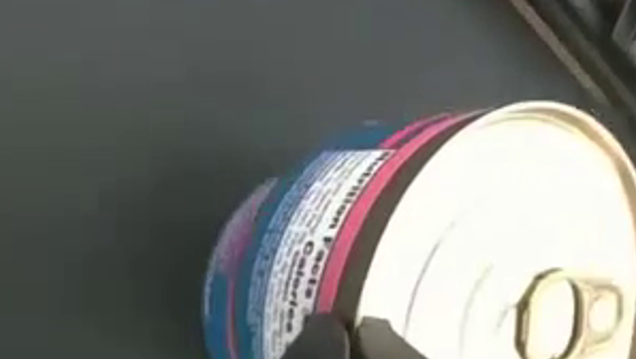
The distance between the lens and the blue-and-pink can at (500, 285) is 4.9 inches.
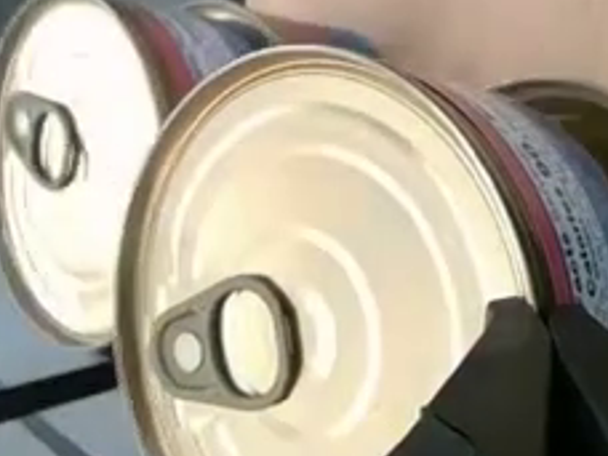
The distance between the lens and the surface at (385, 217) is 4.9 inches.
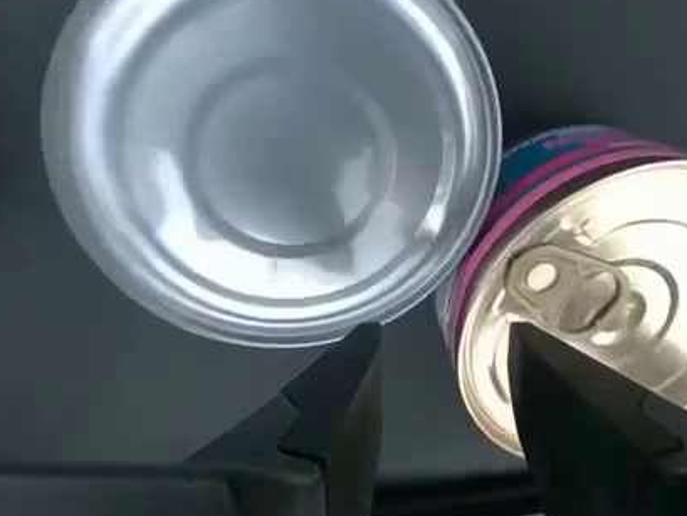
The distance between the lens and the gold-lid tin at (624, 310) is 4.7 inches.
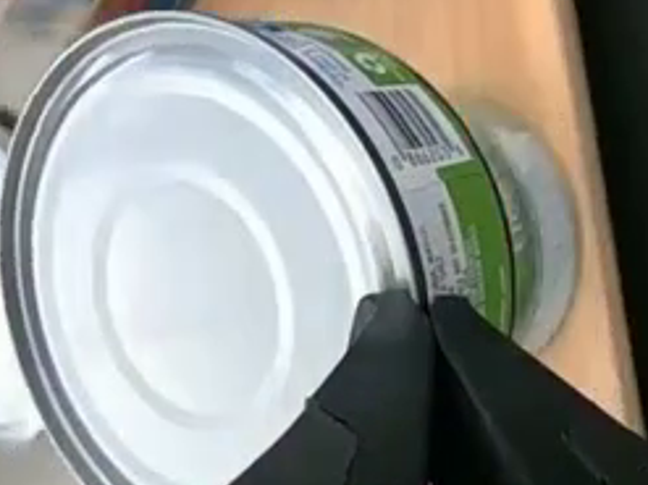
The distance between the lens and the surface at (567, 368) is 9.2 inches.
